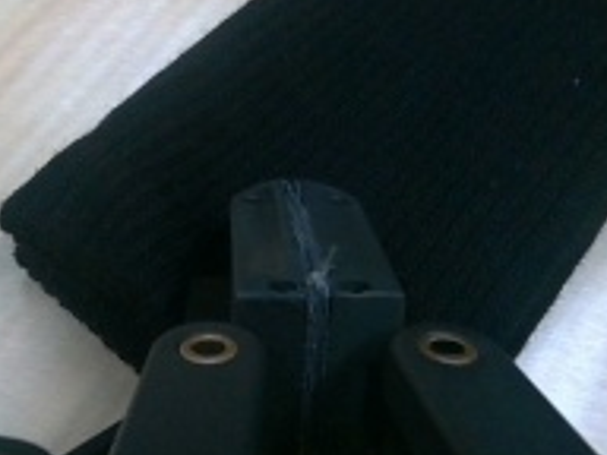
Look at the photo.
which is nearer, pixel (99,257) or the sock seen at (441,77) Pixel (99,257).
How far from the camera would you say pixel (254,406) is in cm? 6.4 centimetres.
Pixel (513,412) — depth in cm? 6.6 centimetres.
